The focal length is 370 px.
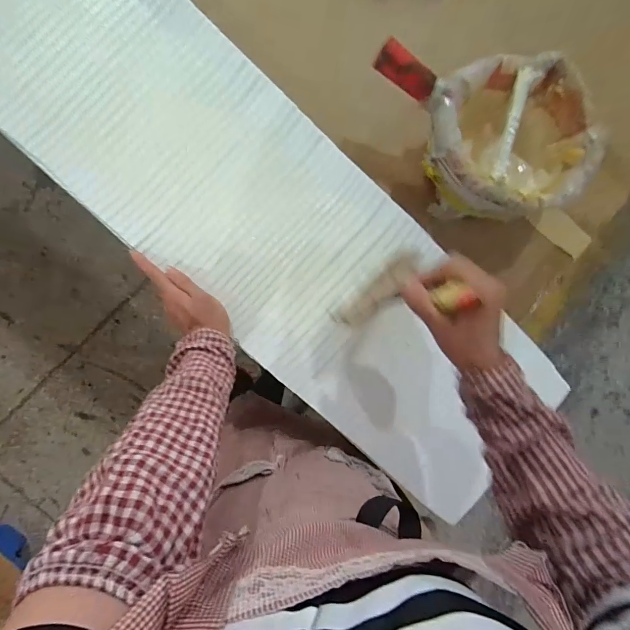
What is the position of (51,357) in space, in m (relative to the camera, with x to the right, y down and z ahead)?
(-0.858, 0.137, 1.214)

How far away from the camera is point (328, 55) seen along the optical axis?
66.6 cm

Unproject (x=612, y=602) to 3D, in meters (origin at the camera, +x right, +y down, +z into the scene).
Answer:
(0.220, 0.212, 0.275)

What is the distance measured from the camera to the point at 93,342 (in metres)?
1.236

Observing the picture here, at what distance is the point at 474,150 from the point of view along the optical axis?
549 millimetres

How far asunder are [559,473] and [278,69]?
0.721m

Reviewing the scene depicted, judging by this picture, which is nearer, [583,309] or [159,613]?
[159,613]

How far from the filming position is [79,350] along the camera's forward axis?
1228 millimetres

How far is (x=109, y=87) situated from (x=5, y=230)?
983 millimetres

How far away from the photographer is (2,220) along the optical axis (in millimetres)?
1179

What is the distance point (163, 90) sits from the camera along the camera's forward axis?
0.502 meters

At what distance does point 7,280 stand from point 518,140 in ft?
4.850

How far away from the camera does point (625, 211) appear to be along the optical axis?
137.4 centimetres

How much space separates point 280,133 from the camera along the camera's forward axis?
0.513 m

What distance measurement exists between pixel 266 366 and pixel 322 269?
0.155 m

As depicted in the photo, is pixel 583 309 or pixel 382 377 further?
pixel 583 309

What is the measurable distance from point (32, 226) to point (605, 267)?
198.6 centimetres

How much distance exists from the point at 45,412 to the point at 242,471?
3.499 ft

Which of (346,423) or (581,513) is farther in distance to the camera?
(346,423)

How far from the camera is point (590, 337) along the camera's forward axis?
1462mm

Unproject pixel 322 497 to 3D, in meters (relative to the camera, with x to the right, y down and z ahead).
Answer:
(0.008, 0.197, 0.402)

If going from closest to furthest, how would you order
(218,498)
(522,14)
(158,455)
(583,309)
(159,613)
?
(159,613), (158,455), (218,498), (522,14), (583,309)

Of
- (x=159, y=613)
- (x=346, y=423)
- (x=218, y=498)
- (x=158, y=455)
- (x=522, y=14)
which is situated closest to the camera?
(x=159, y=613)
